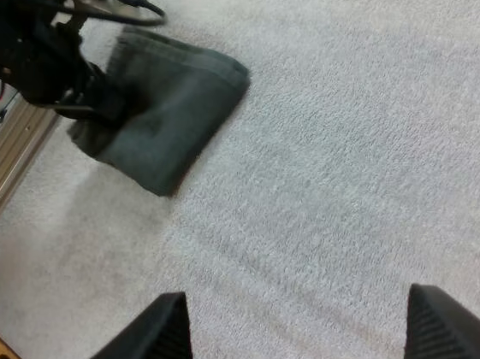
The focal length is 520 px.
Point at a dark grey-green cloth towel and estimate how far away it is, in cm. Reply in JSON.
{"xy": [187, 87], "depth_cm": 53.2}
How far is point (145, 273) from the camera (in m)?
0.483
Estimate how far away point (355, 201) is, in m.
0.420
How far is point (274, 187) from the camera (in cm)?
46.2
